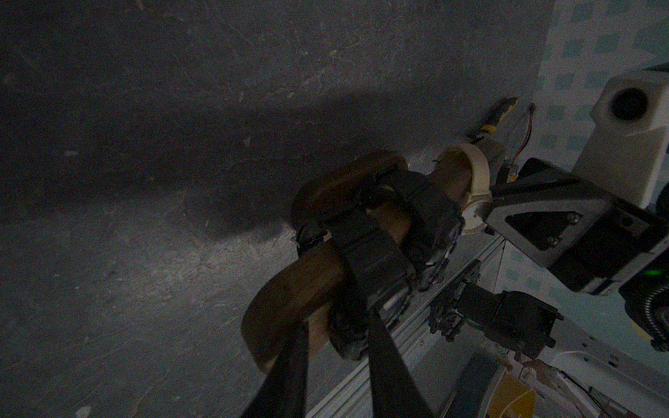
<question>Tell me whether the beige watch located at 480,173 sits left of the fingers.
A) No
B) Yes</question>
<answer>A</answer>
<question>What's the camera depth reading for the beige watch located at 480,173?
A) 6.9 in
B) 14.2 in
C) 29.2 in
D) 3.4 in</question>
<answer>A</answer>
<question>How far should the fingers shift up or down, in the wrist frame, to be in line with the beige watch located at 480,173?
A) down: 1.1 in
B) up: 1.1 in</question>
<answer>B</answer>
